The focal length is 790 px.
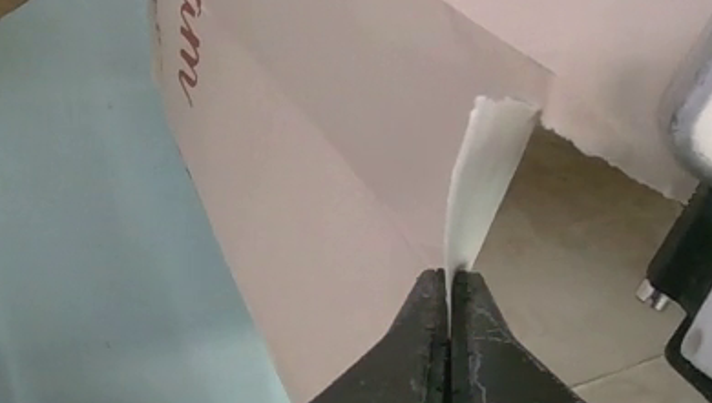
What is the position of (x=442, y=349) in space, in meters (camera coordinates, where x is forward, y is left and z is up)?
(0.105, -0.012, -0.020)

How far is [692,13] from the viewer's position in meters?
0.122

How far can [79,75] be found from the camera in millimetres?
339

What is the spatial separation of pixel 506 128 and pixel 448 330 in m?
0.031

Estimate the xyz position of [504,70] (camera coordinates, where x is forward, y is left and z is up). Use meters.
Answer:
(0.122, -0.024, 0.021)

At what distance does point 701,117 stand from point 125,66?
29.5 centimetres

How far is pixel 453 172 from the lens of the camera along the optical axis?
0.388 feet

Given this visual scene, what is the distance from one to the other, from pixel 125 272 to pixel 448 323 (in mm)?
229

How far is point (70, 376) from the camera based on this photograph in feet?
0.997

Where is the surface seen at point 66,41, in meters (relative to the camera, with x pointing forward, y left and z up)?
(0.342, 0.118, 0.067)

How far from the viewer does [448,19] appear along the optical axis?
0.131 m

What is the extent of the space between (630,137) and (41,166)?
0.268 metres

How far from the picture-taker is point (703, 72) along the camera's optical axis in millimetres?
90

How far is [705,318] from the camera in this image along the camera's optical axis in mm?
101

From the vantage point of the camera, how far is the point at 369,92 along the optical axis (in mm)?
149

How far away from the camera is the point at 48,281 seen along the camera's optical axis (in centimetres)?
31.1

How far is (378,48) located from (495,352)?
68mm
